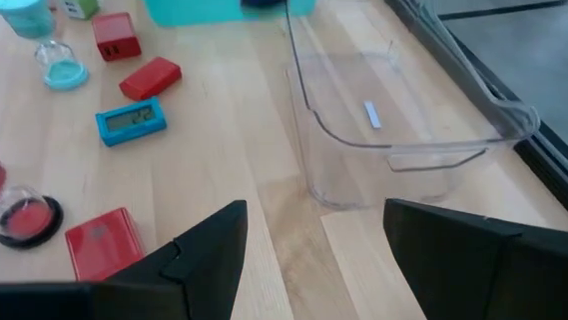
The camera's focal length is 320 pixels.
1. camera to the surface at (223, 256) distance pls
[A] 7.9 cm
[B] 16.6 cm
[A] 7.9 cm
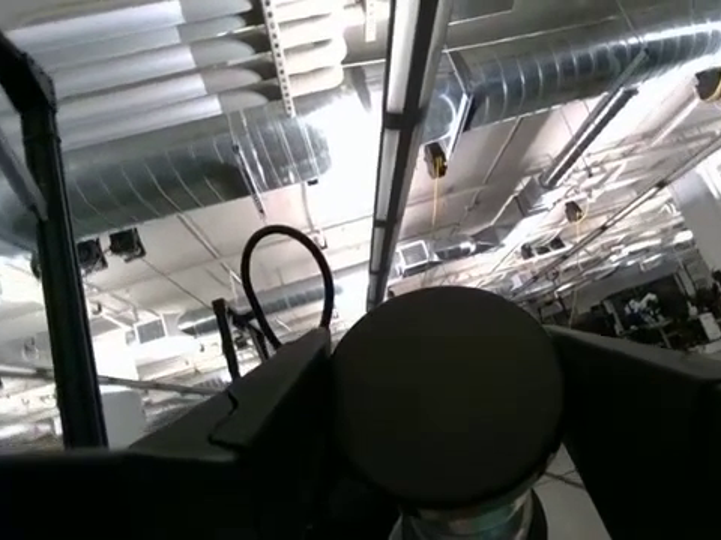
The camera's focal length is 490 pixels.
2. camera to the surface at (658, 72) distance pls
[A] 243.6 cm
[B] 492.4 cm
[A] 243.6 cm
